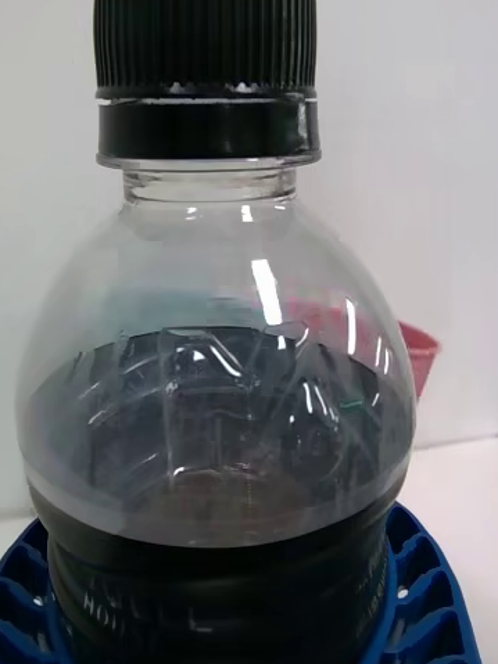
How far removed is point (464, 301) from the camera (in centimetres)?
74.6

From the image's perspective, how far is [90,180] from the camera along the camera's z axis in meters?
0.41

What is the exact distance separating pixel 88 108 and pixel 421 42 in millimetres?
354

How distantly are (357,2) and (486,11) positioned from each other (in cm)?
18.3

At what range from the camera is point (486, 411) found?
2.890ft

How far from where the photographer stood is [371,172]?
574mm

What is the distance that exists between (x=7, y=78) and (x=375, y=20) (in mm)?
341

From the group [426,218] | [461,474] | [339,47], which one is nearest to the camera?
[339,47]

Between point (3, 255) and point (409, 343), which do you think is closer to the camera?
point (3, 255)

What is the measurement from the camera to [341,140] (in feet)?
1.77

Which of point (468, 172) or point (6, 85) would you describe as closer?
point (6, 85)

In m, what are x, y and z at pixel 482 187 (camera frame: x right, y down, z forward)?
(0.289, -0.179, 0.687)

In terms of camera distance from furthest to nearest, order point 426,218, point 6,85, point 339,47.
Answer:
point 426,218, point 339,47, point 6,85

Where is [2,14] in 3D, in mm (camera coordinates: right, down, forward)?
(-162, -208, 347)

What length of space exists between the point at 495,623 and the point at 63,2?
614mm

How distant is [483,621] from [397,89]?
51.3 cm

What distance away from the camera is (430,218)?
0.65 m

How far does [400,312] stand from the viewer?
2.227 ft

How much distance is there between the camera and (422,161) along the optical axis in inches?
24.13

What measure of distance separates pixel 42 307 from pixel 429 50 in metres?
0.46

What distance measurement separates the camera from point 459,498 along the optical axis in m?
0.72

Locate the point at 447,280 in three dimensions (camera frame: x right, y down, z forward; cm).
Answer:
(25.5, -6.6, 71.1)
